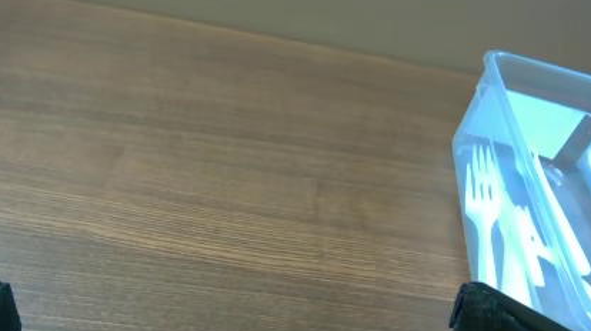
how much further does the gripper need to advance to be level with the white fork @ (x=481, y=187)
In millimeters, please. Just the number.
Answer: 250
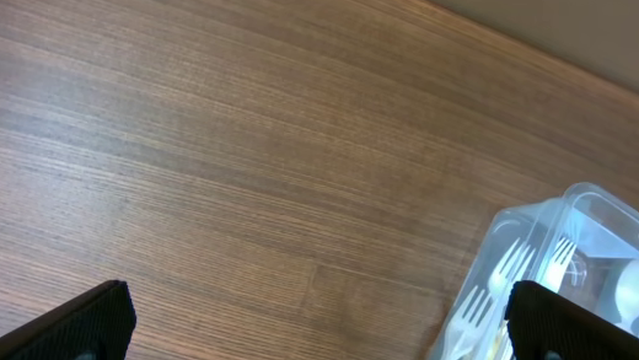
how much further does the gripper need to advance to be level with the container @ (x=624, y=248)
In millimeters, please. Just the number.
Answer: 202
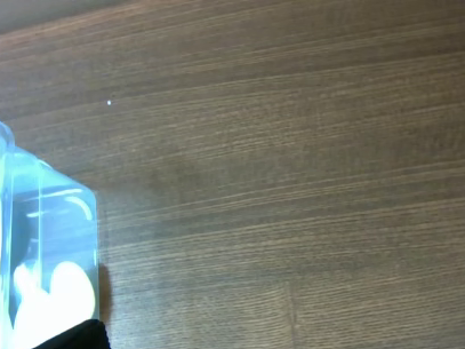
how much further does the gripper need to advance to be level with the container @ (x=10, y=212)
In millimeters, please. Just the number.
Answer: 191
